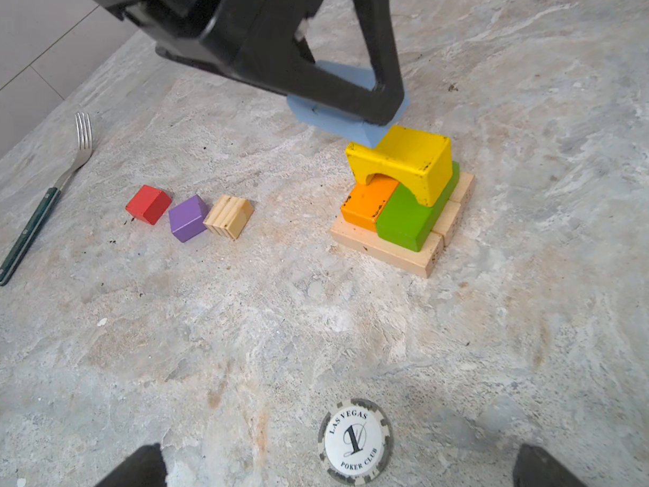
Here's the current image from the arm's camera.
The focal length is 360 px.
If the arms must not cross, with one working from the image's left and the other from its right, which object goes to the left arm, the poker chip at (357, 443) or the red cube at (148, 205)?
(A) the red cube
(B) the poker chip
(A)

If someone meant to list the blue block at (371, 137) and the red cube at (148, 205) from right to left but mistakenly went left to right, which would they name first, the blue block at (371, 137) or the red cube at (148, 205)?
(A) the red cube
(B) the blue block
(A)

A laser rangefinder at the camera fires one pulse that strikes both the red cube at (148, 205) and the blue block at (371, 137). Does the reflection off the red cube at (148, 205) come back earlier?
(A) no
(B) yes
(A)

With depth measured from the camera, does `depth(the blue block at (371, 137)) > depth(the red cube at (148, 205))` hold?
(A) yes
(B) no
(B)

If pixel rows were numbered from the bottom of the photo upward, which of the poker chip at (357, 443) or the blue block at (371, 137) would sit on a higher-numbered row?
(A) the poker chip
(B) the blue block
(B)

